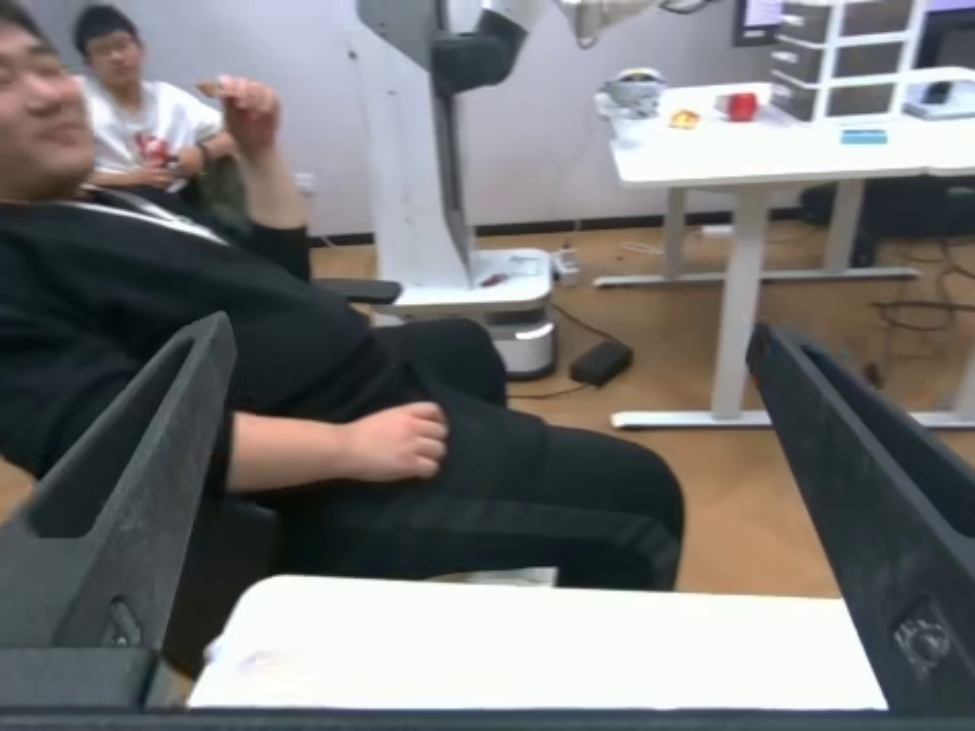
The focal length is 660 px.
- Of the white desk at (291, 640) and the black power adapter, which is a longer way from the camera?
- The black power adapter.
